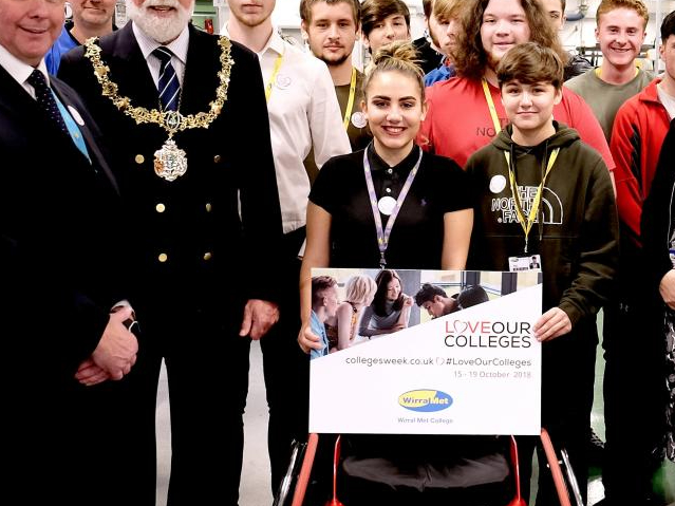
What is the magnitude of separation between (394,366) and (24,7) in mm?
1104

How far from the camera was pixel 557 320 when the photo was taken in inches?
108

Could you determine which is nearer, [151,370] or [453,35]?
[151,370]

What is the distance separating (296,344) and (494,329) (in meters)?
0.76

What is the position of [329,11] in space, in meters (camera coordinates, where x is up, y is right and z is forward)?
(0.86, -0.02, 4.21)

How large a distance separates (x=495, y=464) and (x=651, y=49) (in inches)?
441

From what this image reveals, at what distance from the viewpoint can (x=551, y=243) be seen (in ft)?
9.76

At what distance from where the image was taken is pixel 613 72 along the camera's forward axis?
3913 mm

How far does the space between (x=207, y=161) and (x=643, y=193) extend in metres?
1.39

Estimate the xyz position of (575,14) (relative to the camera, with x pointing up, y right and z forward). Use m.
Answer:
(3.57, 3.55, 17.02)

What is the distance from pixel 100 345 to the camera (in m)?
2.43

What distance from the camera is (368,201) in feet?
9.71

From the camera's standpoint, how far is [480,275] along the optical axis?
2727mm

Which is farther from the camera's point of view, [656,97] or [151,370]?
[656,97]

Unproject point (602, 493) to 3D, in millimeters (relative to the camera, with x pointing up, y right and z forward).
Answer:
(-854, 936, 3921)

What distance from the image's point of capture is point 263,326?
2.94 metres

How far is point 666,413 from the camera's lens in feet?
10.5

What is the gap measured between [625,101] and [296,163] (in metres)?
1.17

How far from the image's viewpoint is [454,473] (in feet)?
8.61

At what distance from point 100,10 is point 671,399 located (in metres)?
2.19

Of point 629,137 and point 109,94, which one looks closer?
point 109,94
